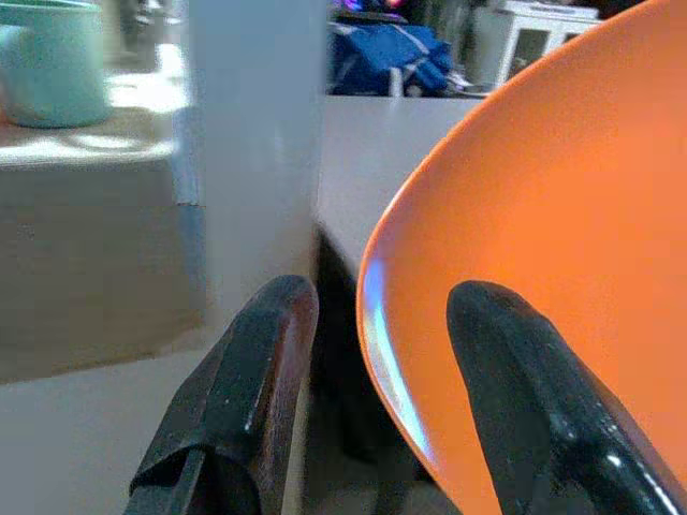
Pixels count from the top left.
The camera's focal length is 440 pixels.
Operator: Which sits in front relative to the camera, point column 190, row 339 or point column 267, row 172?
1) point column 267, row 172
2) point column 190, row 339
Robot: 1
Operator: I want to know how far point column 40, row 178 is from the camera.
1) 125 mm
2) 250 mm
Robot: 2
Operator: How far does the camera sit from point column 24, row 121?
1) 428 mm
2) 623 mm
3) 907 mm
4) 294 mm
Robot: 4
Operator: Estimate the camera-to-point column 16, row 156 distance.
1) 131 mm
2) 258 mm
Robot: 2
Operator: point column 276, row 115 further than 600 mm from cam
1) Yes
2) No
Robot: 2
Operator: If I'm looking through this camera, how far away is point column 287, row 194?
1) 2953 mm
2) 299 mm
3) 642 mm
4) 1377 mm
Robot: 2
